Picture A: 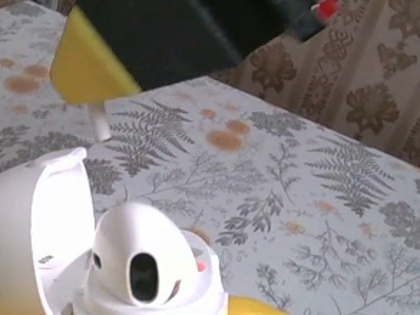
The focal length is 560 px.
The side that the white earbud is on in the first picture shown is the left.
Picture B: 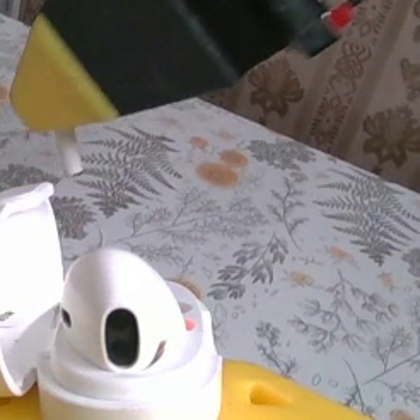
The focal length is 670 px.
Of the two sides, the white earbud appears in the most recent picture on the left.
